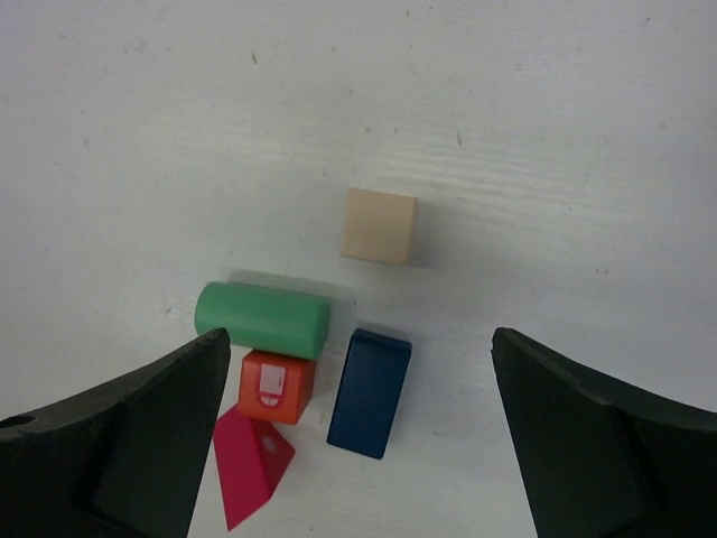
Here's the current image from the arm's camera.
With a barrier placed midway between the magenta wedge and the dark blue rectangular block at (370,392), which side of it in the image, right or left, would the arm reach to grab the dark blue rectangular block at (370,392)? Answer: right
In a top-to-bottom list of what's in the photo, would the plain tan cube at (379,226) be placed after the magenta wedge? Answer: no
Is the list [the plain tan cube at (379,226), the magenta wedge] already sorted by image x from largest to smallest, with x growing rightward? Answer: yes
